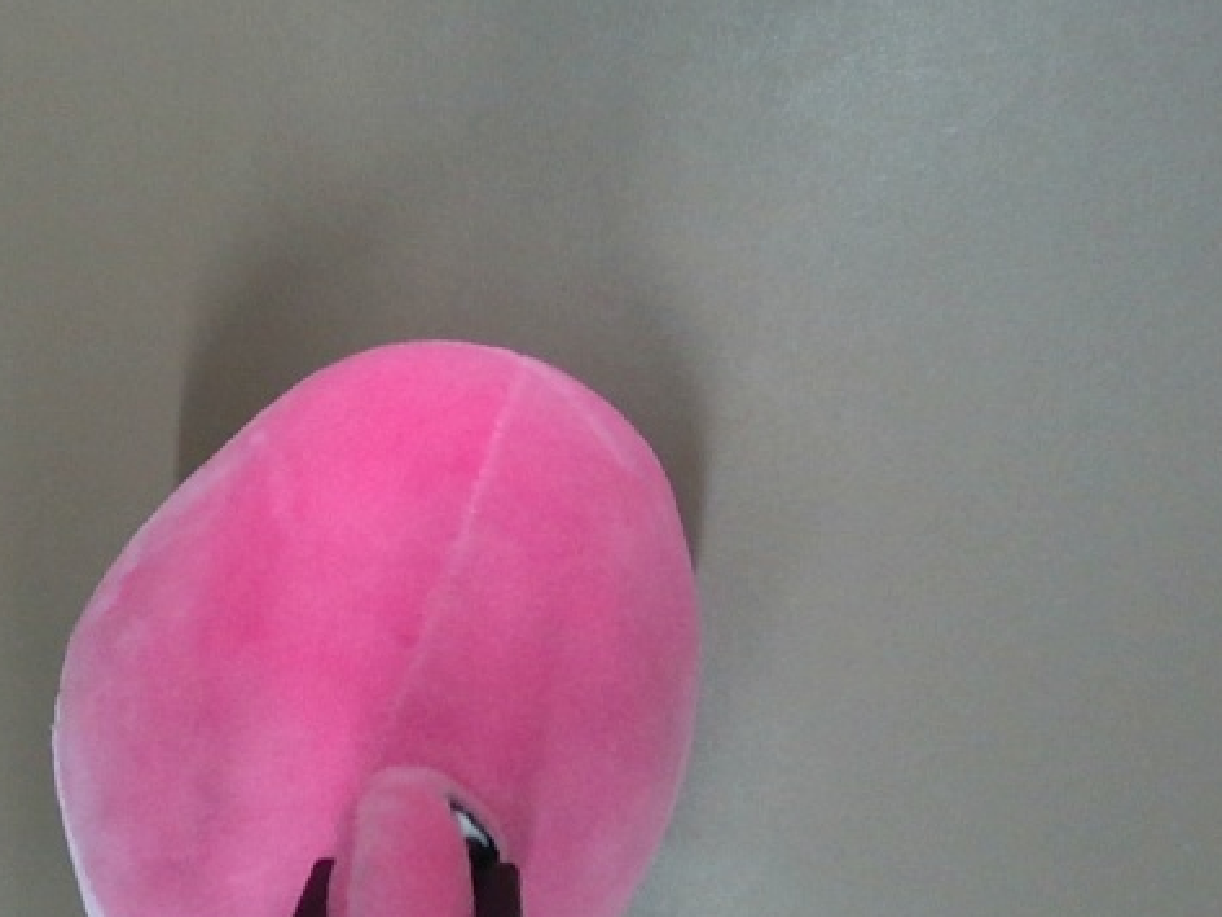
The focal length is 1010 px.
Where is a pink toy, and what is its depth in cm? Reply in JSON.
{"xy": [412, 602], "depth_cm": 17.1}
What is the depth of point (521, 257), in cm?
25.7
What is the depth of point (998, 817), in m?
0.277
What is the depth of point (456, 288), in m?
0.263
